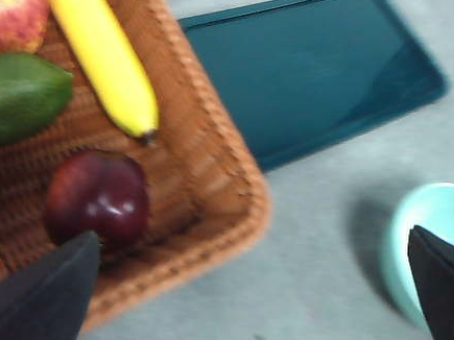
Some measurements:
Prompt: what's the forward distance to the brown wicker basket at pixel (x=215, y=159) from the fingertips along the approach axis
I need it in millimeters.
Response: 201mm

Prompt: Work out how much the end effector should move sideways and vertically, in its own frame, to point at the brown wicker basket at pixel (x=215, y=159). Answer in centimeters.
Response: Left by 2.9cm / down by 6.7cm

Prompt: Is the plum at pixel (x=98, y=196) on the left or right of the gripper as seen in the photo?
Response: Left

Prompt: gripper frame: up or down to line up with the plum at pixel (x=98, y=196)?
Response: Down

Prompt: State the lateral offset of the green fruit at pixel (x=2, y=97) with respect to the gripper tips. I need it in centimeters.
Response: Left by 16.1cm

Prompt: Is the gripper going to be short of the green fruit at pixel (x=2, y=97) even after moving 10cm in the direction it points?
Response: Yes

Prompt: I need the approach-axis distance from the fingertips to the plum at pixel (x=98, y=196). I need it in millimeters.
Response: 147mm

